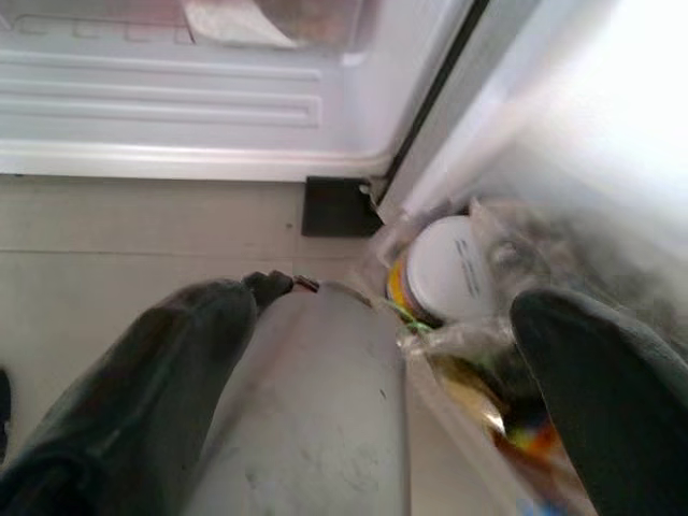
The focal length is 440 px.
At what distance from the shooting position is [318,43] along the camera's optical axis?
0.412 meters

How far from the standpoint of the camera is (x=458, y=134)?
276 mm

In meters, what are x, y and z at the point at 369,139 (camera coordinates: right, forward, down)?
(0.022, 0.422, -0.109)

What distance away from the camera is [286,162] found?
45.0 centimetres

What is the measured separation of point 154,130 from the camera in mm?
400

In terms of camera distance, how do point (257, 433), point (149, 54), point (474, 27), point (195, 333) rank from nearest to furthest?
point (195, 333) < point (257, 433) < point (474, 27) < point (149, 54)

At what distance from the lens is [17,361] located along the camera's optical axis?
1.382 ft

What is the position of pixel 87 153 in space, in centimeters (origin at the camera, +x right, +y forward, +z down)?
(-26.5, 43.5, -9.9)

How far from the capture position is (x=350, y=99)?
1.338 feet

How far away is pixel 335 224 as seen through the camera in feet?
1.513

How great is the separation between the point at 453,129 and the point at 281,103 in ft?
0.611

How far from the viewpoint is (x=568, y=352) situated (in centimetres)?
8.2

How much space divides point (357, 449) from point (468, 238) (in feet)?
0.743

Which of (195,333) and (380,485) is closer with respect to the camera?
(195,333)

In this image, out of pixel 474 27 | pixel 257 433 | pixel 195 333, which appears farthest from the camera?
pixel 474 27

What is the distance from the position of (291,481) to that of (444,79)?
285 mm

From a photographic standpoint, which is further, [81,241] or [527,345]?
[81,241]

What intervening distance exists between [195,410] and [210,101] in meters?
0.376

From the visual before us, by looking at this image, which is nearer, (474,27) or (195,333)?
(195,333)

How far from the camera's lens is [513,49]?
8.37 inches

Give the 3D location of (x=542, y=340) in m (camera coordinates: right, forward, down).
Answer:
(0.042, 0.091, 0.019)

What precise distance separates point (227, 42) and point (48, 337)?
0.339 m

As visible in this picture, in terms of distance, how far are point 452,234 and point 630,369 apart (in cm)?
24.3
